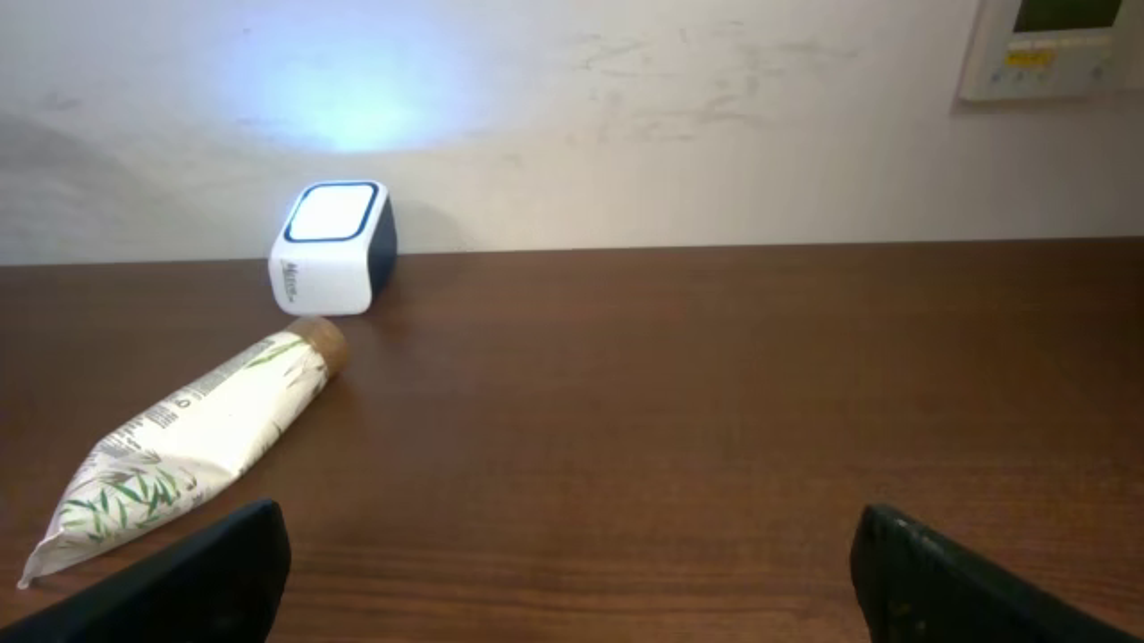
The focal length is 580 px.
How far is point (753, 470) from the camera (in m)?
0.334
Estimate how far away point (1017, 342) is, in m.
0.439
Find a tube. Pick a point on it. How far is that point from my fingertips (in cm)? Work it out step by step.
Where the fingertips would meet: pixel (565, 532), depth ≈ 9.5 cm
Tube: pixel (161, 465), depth ≈ 31.0 cm
Ahead = object depth − fingertip depth = 31.0 − 9.5 = 21.5 cm
Right of the fingertips ≈ -21.8 cm
Down from the fingertips ≈ 4.4 cm
Straight-line distance = √(ahead² + right² + down²) = √(21.5² + (-21.8)² + 4.4²) = 30.9 cm
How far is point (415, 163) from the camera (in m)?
0.596
